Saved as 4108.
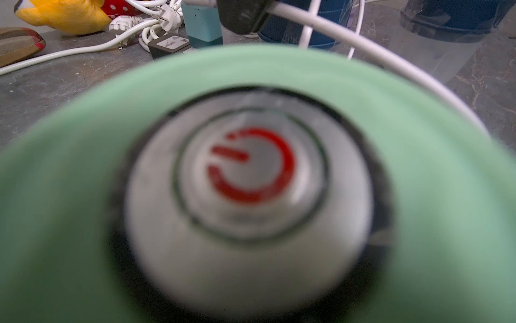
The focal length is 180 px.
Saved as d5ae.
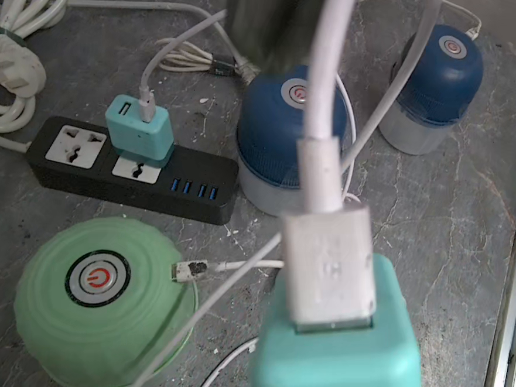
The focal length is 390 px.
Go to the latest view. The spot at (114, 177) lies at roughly 35.4 centimeters from the camera.
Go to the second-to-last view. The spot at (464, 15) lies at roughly 17.0 centimeters from the camera.
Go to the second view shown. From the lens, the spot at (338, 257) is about 6.6 centimeters away.
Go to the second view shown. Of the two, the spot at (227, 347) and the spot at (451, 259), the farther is the spot at (451, 259).
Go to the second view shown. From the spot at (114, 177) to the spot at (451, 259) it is 31.6 centimeters.
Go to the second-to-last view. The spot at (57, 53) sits 28.9 centimeters from the camera.
